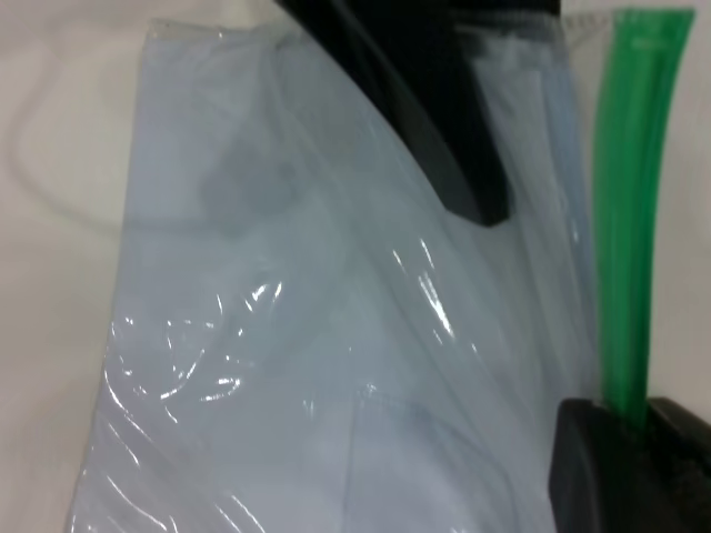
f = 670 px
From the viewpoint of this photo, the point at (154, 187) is 28.1 centimetres away.
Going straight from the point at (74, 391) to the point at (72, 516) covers 4.6 centimetres.
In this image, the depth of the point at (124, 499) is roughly 25.3 centimetres.
